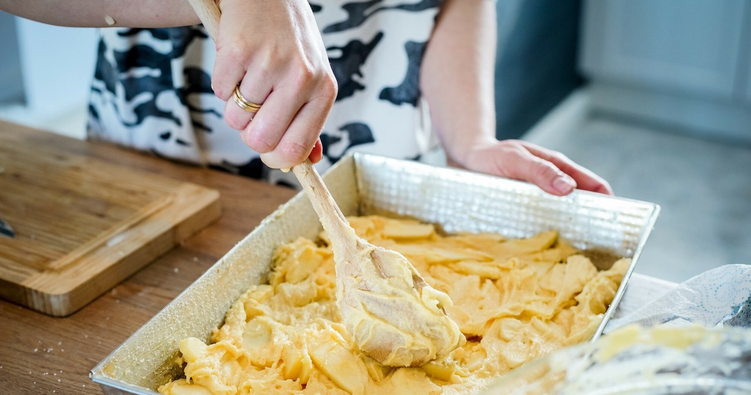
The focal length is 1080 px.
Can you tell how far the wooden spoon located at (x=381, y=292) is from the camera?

Approx. 87.4 cm

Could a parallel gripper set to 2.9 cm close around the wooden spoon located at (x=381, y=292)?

No

